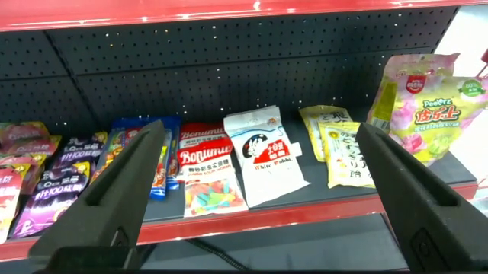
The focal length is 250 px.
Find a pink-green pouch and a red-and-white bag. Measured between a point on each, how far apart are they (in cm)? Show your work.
Pink-green pouch: at (423, 99), depth: about 50.1 cm
Red-and-white bag: at (206, 171), depth: about 53.4 cm
Offset across the image: about 46.5 cm
Depth offset = 53.4 - 50.1 = 3.3 cm
Total distance = sqrt(offset across the image^2 + depth offset^2) = sqrt(46.5^2 + 3.3^2) = 46.6 cm
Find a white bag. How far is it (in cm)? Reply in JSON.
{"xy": [262, 152], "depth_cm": 55.8}
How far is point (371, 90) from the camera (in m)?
0.704
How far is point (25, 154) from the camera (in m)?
0.592
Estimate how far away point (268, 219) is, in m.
0.521
